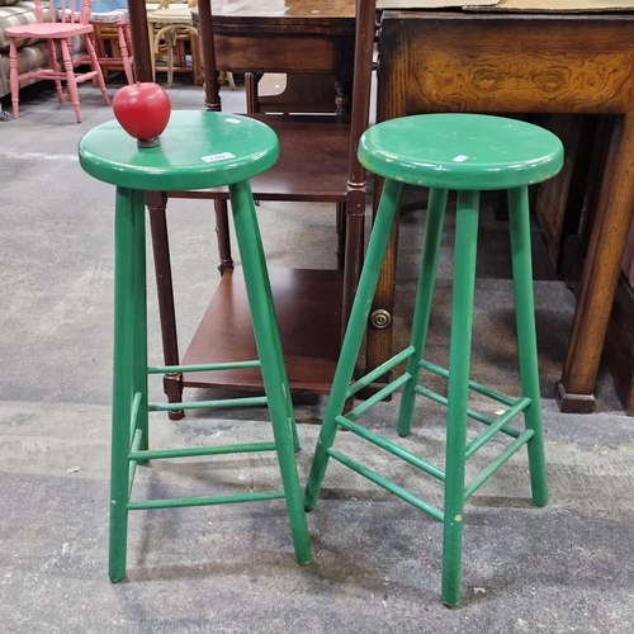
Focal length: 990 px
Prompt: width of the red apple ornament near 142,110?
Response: Maybe 0.10 m.

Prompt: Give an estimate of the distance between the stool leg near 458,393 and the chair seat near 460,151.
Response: Around 0.37 m, point to point.

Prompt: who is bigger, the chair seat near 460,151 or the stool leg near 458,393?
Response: Probably the stool leg.

